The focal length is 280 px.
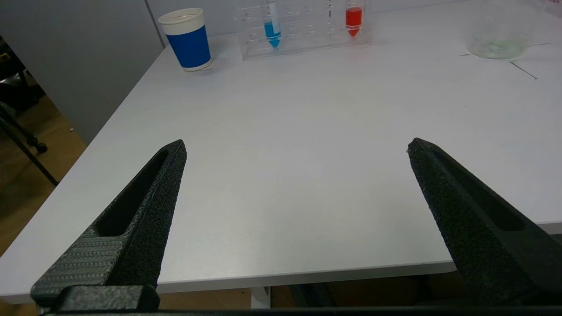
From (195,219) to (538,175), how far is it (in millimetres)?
328

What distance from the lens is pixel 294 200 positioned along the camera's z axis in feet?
0.919

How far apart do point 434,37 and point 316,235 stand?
463 mm

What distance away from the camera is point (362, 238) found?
0.784 ft

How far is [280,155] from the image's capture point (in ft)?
1.088

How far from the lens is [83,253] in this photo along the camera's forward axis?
0.068m

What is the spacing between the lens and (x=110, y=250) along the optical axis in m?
0.069

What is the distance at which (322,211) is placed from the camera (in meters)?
0.266

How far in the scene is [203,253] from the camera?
25.1 cm

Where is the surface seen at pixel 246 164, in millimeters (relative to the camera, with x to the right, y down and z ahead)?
(-37, 10, 329)

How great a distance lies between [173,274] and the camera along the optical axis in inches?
9.40

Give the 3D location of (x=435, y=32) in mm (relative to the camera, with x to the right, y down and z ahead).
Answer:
(293, -230, 524)

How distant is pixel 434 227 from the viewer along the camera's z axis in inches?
9.30

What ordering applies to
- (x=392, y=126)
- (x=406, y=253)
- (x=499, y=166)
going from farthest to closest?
(x=392, y=126) → (x=499, y=166) → (x=406, y=253)

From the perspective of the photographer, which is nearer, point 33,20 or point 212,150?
point 212,150

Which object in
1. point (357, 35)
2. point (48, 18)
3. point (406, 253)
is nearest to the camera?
point (406, 253)

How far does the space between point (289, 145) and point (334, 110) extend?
8.8cm

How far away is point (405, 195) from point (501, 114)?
18.1cm

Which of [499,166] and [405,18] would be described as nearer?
[499,166]

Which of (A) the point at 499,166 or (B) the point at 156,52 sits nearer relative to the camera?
(A) the point at 499,166

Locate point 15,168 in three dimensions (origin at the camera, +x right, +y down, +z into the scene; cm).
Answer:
(-175.2, 8.3, 187.2)

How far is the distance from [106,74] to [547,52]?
97.8 cm

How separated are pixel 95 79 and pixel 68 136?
158.3 centimetres
